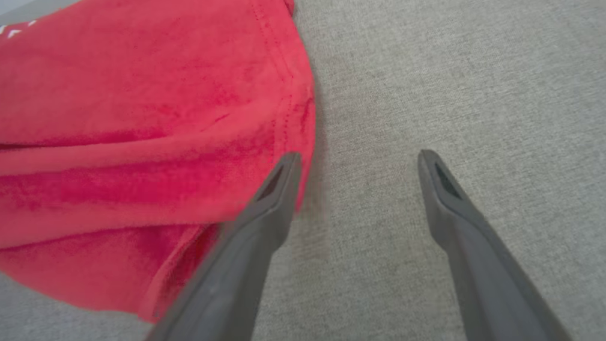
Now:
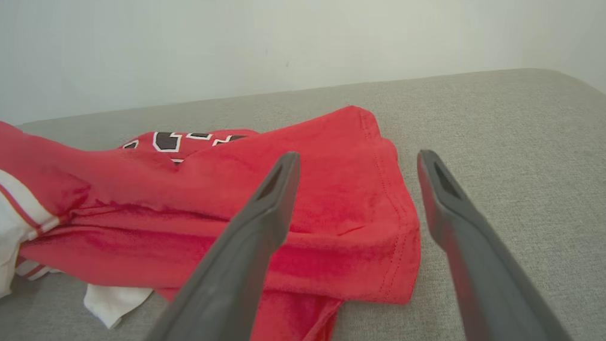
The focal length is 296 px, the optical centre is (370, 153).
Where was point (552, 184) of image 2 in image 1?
[519, 2]
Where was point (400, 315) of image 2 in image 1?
[304, 222]
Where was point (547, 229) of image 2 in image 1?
[510, 66]
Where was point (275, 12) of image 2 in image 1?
out of view
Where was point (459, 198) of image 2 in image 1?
on the gripper
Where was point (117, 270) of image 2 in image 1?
out of view
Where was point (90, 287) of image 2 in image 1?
out of view
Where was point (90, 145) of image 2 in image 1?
out of view
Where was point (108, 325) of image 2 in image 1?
out of view
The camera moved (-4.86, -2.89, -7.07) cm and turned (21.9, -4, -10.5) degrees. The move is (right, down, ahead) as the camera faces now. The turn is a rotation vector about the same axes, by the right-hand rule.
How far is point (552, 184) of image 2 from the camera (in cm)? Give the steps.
In image 1: (519, 2)
Lens distortion: small
Corrected for the turn = (519, 2) rotated by (-21.9, 4, 10.5) degrees = (544, 152)
Disparity in y = 152 - 184 = -32 px
Pixels from centre = 152 - 153 = -1 px
Depth = (focal length * move down - pixels from centre * move ahead) / disparity = (296 * (-2.89) - (-1) * (-7.07)) / (-32) = (-855.44 - 7.07) / (-32) = -862.51 / (-32) = 27.0 cm
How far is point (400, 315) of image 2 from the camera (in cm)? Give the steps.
In image 1: (304, 222)
Lens distortion: small
Corrected for the turn = (304, 222) rotated by (-21.9, 4, 10.5) degrees = (291, 342)
Disparity in x = 291 - 400 = -109 px
Pixels from centre = 291 - 370 = -79 px
Depth = (focal length * move right - pixels from centre * move ahead) / disparity = (296 * (-4.86) - (-79) * (-7.07)) / (-109) = (-1438.56 - 558.53) / (-109) = -1997.09 / (-109) = 18.3 cm
